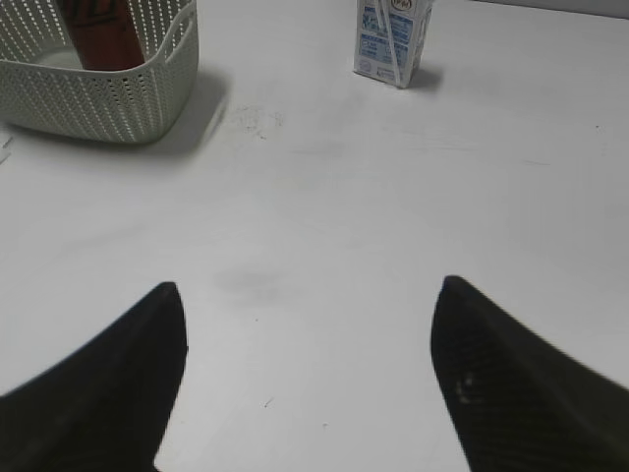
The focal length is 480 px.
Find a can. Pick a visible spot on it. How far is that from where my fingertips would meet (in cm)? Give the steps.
Where the fingertips would meet: pixel (311, 319), depth ≈ 12.1 cm
Can: pixel (98, 35), depth ≈ 37.8 cm
Forward = object depth - fingertip depth = 37.8 - 12.1 = 25.7 cm
Right of the fingertips ≈ -16.8 cm
Down from the fingertips ≈ -16.7 cm
Total distance = √(forward² + right² + down²) = √(25.7² + (-16.8)² + (-16.7)²) = 35.0 cm
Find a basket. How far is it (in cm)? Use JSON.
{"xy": [109, 92], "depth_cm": 37.5}
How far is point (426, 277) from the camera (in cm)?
36.2
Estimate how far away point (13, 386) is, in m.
0.310
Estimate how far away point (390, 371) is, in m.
0.318
